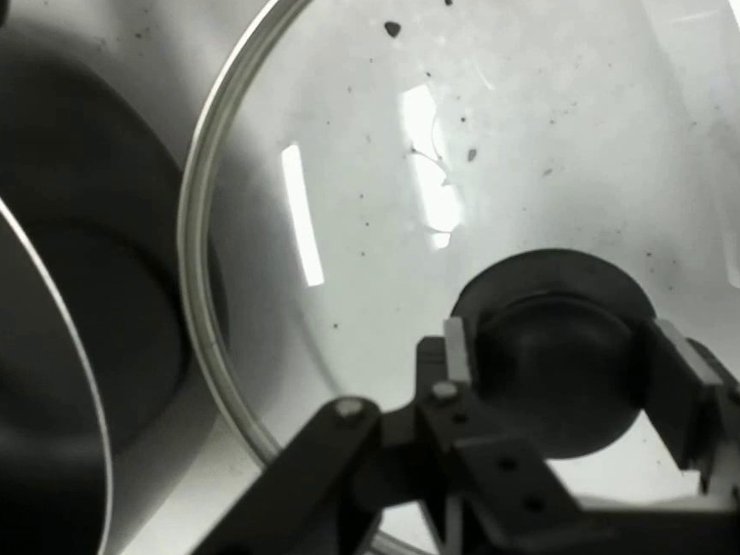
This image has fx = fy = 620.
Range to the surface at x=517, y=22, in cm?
22.0 cm.

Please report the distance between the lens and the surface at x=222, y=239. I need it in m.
0.287 m.

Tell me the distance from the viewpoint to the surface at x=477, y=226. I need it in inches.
9.8 in.

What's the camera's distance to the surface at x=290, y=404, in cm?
30.1 cm.

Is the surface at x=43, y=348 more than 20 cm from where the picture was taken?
Yep.

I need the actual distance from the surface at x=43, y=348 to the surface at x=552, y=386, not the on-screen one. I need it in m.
0.284 m.

